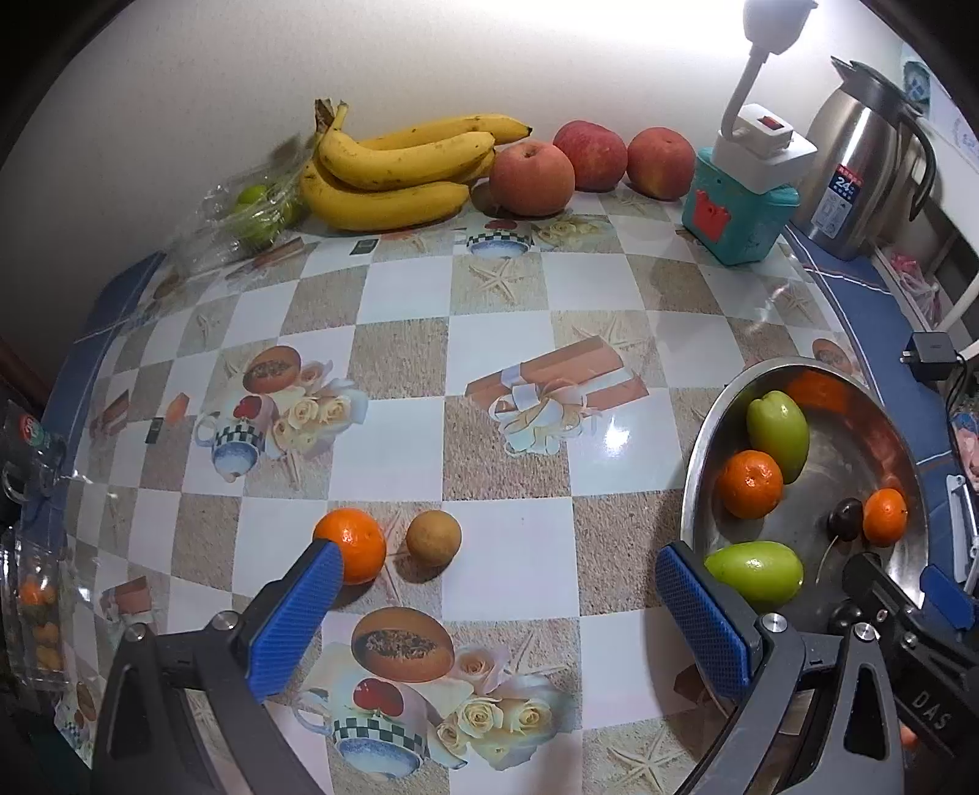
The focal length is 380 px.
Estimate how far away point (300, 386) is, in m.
0.227
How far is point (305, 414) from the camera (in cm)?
21.8
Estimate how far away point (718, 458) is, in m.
0.176
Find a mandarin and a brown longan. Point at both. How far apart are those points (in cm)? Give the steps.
Mandarin: pixel (358, 545), depth: about 15.5 cm
Brown longan: pixel (433, 537), depth: about 16.3 cm
Gap in the image plane: about 3.3 cm
Depth gap = 16.3 - 15.5 = 0.8 cm
Distance = sqrt(gap in the image plane^2 + depth gap^2) = sqrt(3.3^2 + 0.8^2) = 3.4 cm
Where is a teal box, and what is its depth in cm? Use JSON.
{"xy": [735, 214], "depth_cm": 21.6}
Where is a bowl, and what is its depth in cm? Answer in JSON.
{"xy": [698, 465], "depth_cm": 15.8}
